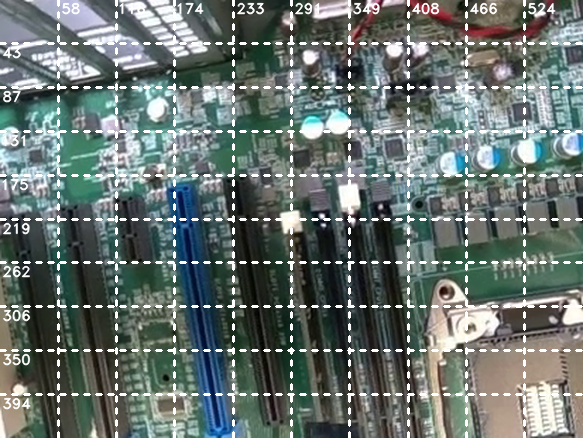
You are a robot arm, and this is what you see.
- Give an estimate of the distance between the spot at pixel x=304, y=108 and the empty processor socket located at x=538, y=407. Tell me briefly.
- Somewhere around 5.4 inches.
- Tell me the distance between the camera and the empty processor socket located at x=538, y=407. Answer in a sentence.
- The empty processor socket located at x=538, y=407 sits about 7.8 inches away.
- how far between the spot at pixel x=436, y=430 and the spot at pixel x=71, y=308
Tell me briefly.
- ~5.7 inches
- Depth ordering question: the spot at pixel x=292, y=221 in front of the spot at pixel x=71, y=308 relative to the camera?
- yes
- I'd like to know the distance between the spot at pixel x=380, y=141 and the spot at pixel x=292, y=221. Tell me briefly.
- About 1.8 inches.
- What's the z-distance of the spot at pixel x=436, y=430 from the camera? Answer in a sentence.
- I'd say 7.9 inches.
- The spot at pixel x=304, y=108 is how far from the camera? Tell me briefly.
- 8.0 inches, roughly.
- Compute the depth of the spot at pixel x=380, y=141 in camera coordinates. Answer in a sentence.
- I'd say 7.9 inches.
